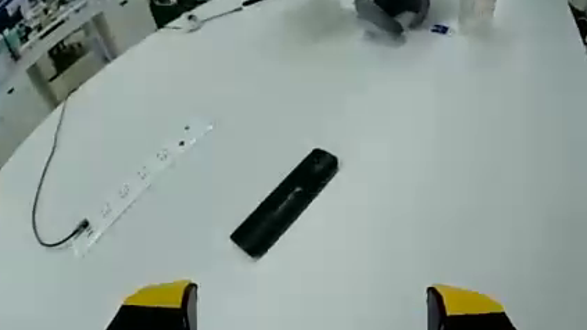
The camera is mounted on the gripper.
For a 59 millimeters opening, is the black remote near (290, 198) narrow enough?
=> Yep
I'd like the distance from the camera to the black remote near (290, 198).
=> 319 millimeters, roughly.
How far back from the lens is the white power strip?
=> It's 381 millimeters away.
